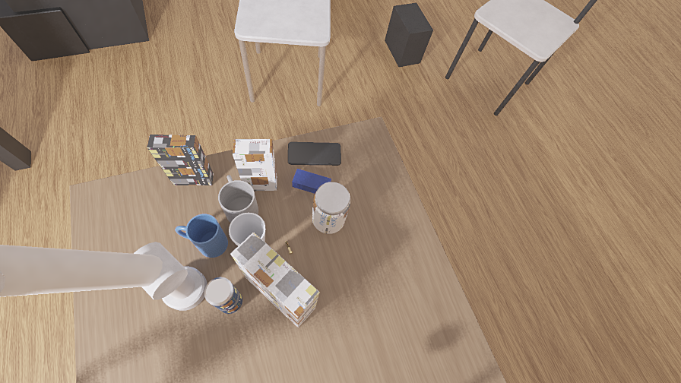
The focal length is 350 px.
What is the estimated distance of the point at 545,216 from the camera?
1.882 metres

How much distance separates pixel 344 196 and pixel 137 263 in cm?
41.4

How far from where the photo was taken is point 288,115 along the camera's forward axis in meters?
1.999

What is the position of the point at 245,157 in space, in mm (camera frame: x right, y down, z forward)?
(-206, -73, 765)

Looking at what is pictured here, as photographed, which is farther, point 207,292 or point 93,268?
point 207,292

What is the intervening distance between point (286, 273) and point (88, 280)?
28.9 centimetres

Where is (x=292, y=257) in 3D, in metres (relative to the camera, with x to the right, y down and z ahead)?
(-0.116, 0.159, 0.847)

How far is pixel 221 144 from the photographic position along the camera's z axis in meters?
1.876

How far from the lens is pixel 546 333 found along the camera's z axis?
63.58 inches

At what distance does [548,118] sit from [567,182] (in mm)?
440

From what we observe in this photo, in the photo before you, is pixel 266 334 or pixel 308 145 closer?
pixel 266 334

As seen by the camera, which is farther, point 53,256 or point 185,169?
point 185,169

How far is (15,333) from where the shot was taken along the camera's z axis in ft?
4.612

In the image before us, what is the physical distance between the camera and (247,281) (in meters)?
0.813

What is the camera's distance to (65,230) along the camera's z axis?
159.9 centimetres

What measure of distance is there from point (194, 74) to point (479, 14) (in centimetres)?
160.7

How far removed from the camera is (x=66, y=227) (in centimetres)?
160.5
